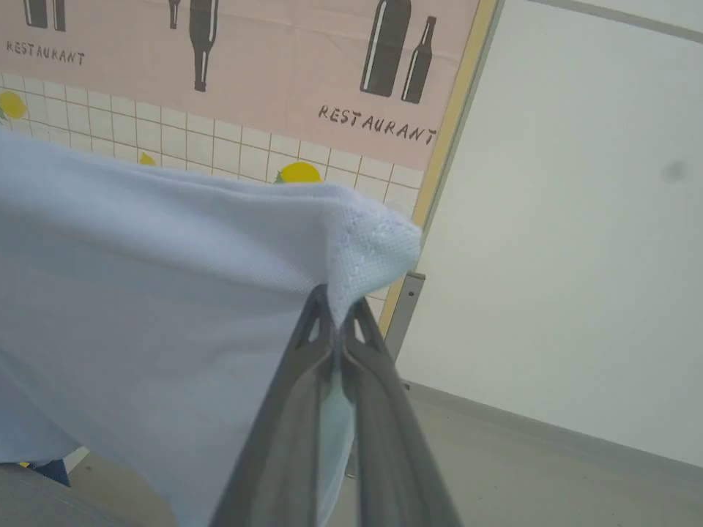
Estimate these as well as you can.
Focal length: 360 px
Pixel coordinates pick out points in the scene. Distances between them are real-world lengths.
- How far apart, point to point, are the spot at (x=580, y=258) and the spot at (x=265, y=176)? Roughly is fine.
- Approximately 62 cm
- Depth of the spot at (x=265, y=176) from the viewer? Roughly is fine.
- Approximately 60 cm
- Which one is farther, camera-wise: the spot at (x=494, y=155) or the spot at (x=551, y=489)?
- The spot at (x=551, y=489)
- Order the spot at (x=580, y=258) and the spot at (x=579, y=453) by distance to the camera: which is closest?
- The spot at (x=580, y=258)
- Give me the range from the camera to the spot at (x=680, y=415). Roughly is fine.
- Approximately 84 cm
- From the camera, how far is the spot at (x=680, y=181)? Roughly is fine.
- Approximately 65 cm
- Any idea how far the spot at (x=680, y=181) is from the spot at (x=494, y=155)? Roughly is fine.
- Approximately 32 cm
- How much is the distance from the spot at (x=551, y=489) to the spot at (x=579, y=453)? Roughly is fine.
- Approximately 16 cm
